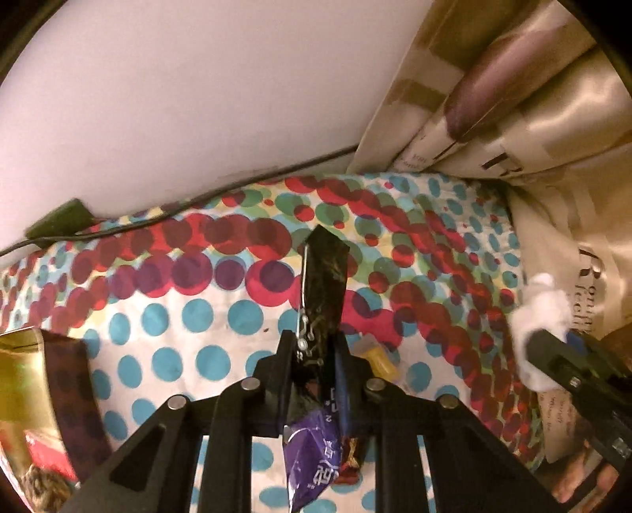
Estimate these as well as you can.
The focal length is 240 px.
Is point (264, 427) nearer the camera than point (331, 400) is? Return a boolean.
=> True
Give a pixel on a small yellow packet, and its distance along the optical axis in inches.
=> (377, 359), 5.4 inches
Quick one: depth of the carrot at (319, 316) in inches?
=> I don't see a carrot.
